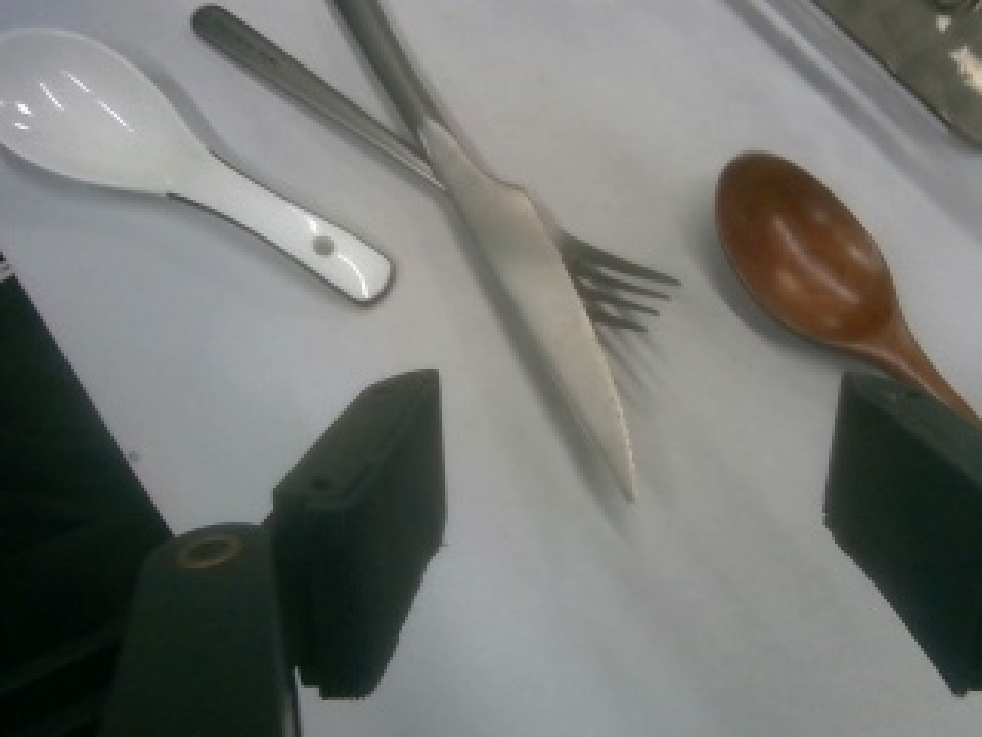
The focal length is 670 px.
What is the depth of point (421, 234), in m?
0.206
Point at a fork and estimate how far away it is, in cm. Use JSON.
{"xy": [612, 280], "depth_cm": 20.3}
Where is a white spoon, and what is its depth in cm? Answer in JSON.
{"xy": [72, 109], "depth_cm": 19.9}
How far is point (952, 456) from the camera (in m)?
0.075
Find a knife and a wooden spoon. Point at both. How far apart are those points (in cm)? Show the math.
Knife: at (501, 216), depth ≈ 19.6 cm
Wooden spoon: at (805, 253), depth ≈ 19.0 cm
Difference across the image ≈ 8.8 cm
Depth difference = 19.6 - 19.0 = 0.6 cm
Straight-line distance = sqrt(difference across the image^2 + depth difference^2) = sqrt(8.8^2 + 0.6^2) = 8.8 cm
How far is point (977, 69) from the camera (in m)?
0.226
